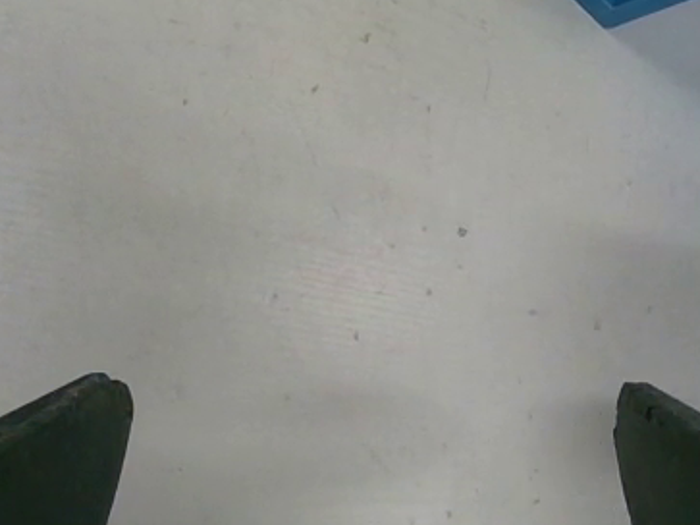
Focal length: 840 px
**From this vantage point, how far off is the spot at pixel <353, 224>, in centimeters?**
Approximately 31.5 cm.

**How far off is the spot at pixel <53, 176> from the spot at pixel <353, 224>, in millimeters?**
Approximately 109 mm.

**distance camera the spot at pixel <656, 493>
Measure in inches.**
Approximately 4.8 in.

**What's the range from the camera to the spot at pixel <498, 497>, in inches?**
Approximately 13.6 in.

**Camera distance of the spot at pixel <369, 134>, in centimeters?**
Approximately 32.3 cm.

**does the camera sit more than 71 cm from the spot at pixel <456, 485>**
Nope.

